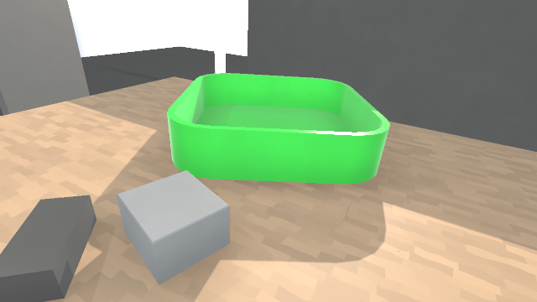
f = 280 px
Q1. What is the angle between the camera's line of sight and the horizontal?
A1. 27°

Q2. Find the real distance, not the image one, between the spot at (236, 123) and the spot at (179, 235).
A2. 10.3 in

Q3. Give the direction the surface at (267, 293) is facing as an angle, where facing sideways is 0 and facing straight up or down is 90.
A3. 90°

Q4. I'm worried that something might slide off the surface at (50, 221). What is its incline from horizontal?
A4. 0°

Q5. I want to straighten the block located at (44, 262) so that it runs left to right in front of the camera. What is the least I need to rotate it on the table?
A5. 75°

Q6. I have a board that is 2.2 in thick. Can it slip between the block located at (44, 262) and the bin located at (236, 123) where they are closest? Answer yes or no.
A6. yes

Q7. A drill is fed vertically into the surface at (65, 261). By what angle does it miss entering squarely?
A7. 90°

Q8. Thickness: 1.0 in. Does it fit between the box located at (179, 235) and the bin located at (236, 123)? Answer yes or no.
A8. yes

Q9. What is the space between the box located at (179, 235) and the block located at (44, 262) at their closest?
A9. 0.9 in

